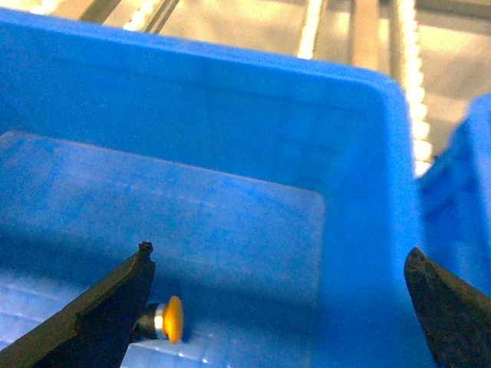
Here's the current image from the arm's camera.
(1) how about the yellow cap at (174, 319), up or down from the gripper axis in the gripper cam?
Solution: Down, in the camera frame.
(2) Is the yellow cap at (174, 319) left or right of the gripper, and by how much?
Solution: 69 mm left, approximately.
(3) What advance is still needed to bring the fingertips level with the yellow cap at (174, 319)?
Solution: 80 mm ahead.
